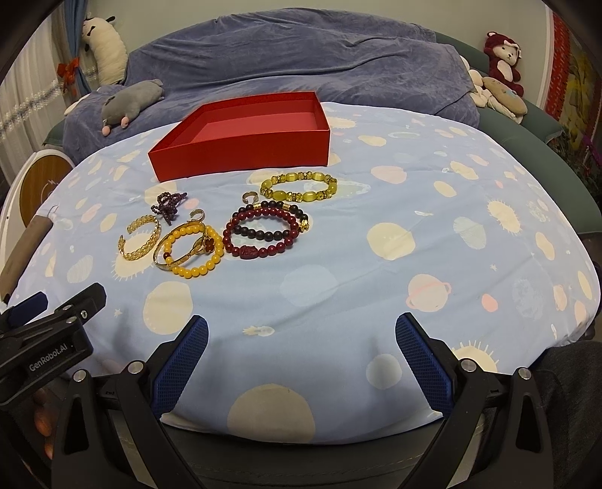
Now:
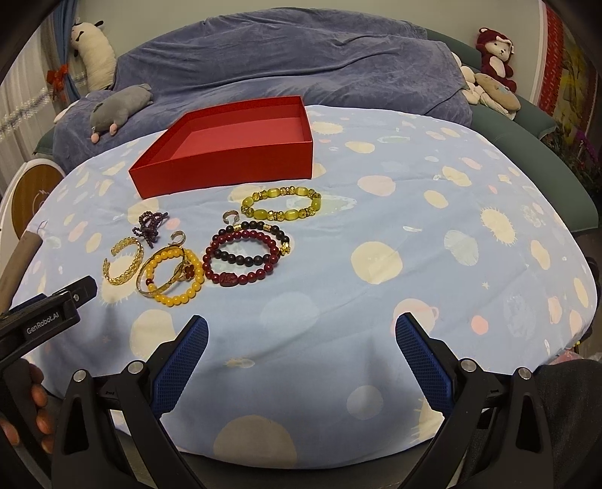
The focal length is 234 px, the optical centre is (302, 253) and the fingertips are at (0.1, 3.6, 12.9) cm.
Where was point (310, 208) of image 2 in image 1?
[327, 191]
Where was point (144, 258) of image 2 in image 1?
[161, 234]
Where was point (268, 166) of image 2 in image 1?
[285, 153]
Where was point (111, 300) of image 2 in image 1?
[125, 274]
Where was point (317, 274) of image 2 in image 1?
[335, 248]
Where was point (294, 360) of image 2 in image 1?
[313, 328]
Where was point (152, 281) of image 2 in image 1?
[170, 254]
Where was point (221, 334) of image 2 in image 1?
[240, 303]
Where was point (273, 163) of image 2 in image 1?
[290, 150]
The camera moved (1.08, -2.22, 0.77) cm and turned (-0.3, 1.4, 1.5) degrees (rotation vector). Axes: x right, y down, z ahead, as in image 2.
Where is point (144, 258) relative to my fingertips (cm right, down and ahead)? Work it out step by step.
Match in image 1: (161, 234)
Lens distortion: too large to triangulate
Depth ≈ 20.4 cm
Right of the camera ≈ -16.5 cm
Down from the camera ≈ 0.6 cm
Offset = (right, down, depth) - fingertips = (-16.5, 0.6, 20.4) - (0.1, 3.6, 12.9) = (-16.6, -3.0, 7.5) cm
Between the fingers? no
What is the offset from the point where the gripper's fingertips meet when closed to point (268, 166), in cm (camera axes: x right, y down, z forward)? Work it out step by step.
Match in image 1: (285, 153)
Lens distortion: too large to triangulate
Depth ≈ 25.5 cm
Right of the camera ≈ -3.9 cm
Down from the camera ≈ -10.1 cm
Offset = (right, down, depth) - fingertips = (-3.9, -10.1, 25.5) - (0.1, 3.6, 12.9) = (-4.0, -13.7, 12.6) cm
Between the fingers? no
